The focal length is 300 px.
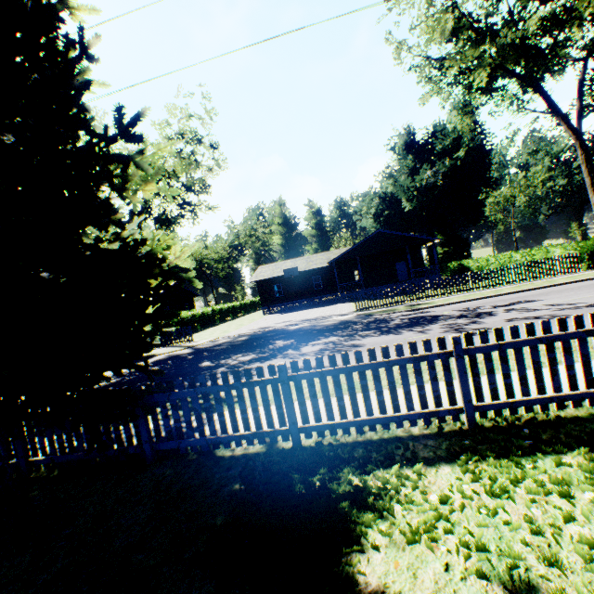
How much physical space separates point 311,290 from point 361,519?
34.0m

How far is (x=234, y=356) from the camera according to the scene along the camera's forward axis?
42.7 feet

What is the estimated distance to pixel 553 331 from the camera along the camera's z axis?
756 cm

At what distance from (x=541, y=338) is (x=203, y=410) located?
6.30 m

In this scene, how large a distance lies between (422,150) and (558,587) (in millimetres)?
48208

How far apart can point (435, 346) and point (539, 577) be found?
266 inches

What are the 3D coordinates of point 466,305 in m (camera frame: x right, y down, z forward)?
(8.19, 0.43, 14.36)

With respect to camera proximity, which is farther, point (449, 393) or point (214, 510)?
point (449, 393)

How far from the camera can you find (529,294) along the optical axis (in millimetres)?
13945

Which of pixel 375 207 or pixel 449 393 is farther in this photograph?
pixel 375 207

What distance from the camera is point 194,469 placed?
14.7ft

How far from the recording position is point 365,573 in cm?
236

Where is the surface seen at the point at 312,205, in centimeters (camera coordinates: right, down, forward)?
(385, -2299, 7469)

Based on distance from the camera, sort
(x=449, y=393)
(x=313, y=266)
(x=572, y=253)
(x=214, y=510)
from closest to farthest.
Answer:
(x=214, y=510) → (x=449, y=393) → (x=572, y=253) → (x=313, y=266)

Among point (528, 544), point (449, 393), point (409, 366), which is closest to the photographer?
point (528, 544)

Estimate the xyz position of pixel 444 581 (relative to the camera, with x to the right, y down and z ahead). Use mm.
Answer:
(1095, 2118, 2211)

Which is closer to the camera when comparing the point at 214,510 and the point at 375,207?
the point at 214,510

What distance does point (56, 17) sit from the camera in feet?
13.8

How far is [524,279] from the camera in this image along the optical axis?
60.2 ft

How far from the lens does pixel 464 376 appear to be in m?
4.07

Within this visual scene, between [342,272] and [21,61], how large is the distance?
3279cm

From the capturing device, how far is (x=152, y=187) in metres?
5.23

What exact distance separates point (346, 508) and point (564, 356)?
11.4 feet
